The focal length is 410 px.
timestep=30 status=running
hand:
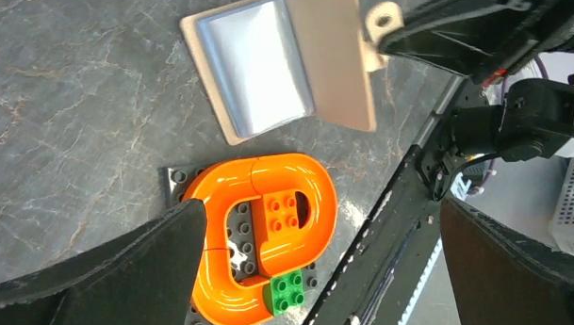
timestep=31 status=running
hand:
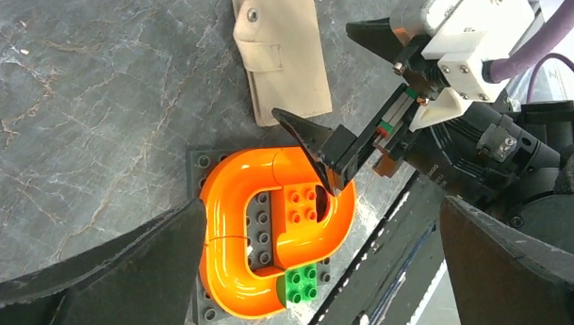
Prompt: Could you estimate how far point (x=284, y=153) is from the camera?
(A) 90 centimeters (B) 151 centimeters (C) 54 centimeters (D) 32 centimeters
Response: D

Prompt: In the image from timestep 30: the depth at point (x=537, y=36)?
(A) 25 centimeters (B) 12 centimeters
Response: A

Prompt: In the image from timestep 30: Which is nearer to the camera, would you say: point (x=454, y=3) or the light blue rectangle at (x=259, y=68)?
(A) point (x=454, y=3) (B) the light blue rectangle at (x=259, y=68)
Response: A

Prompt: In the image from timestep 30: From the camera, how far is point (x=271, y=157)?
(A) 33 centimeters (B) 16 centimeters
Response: A

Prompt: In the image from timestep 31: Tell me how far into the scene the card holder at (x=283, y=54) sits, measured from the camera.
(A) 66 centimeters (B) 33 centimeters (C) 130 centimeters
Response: B

